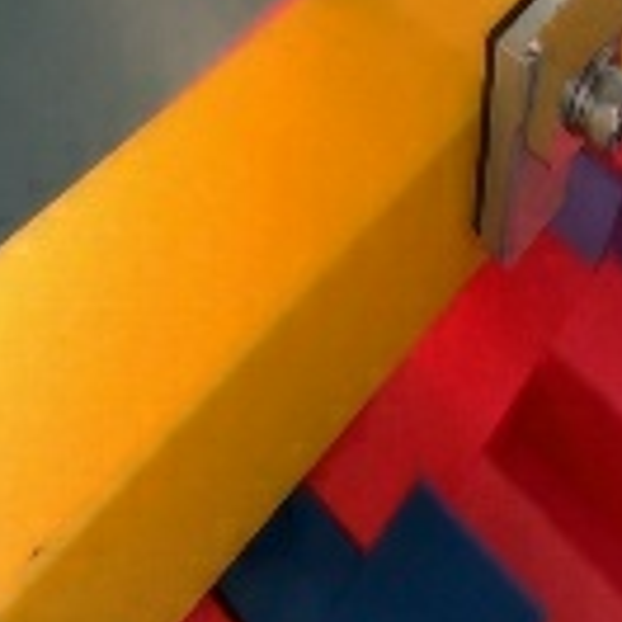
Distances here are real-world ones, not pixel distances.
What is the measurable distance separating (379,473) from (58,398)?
0.128m

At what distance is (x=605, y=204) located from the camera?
0.784 feet

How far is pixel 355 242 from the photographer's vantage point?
0.338 feet

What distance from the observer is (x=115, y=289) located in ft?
0.330

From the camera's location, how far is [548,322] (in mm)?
224

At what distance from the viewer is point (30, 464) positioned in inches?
3.50

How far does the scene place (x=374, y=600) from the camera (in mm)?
130

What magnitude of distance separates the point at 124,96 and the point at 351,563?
200 mm

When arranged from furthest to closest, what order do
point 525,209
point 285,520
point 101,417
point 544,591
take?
point 285,520 > point 544,591 > point 525,209 > point 101,417

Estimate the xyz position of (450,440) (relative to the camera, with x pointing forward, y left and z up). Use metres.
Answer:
(0.210, -0.040, -0.028)

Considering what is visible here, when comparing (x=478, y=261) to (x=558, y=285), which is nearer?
(x=478, y=261)

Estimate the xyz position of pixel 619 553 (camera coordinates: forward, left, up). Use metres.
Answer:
(0.229, -0.100, -0.059)

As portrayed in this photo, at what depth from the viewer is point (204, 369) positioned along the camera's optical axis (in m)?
0.094

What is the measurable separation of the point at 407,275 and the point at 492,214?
0.67 inches

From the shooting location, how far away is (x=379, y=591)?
13.1cm

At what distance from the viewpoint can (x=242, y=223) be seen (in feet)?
0.345

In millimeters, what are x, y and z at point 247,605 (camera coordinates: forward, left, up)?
(195, 16, -57)

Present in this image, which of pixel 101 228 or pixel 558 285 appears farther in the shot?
pixel 558 285

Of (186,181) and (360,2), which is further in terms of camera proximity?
(360,2)

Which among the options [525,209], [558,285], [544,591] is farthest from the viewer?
[558,285]

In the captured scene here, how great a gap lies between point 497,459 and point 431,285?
127 millimetres
